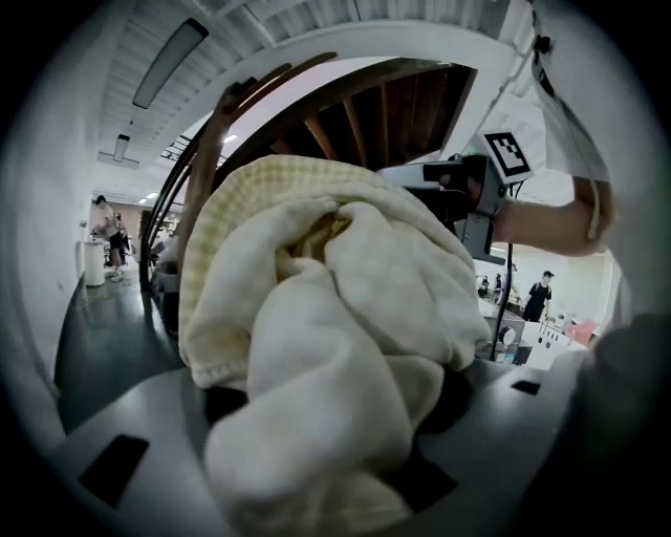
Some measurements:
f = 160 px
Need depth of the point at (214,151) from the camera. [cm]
Approx. 85.5 cm
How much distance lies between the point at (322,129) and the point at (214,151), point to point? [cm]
Approx. 84.1 cm
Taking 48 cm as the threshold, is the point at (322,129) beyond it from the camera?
Yes
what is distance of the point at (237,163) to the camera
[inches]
Approx. 34.1 in
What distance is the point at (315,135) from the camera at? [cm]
Approx. 91.6 cm
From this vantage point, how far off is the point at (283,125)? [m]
Approx. 0.753 m
